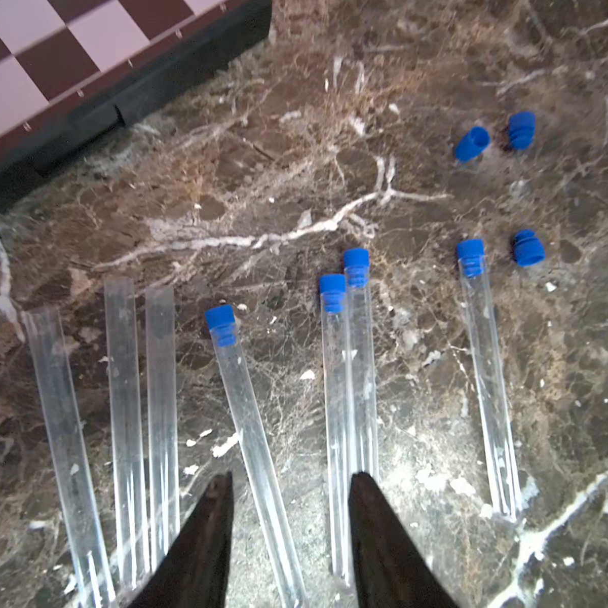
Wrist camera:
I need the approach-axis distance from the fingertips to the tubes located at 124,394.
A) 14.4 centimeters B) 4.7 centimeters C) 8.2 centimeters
C
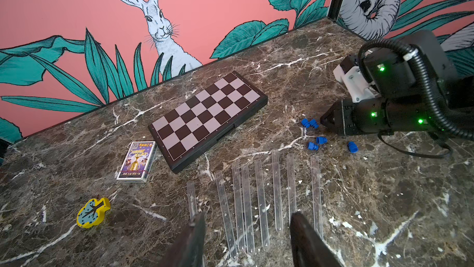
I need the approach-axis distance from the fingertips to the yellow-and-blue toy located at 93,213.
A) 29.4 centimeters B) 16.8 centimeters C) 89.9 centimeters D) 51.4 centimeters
B
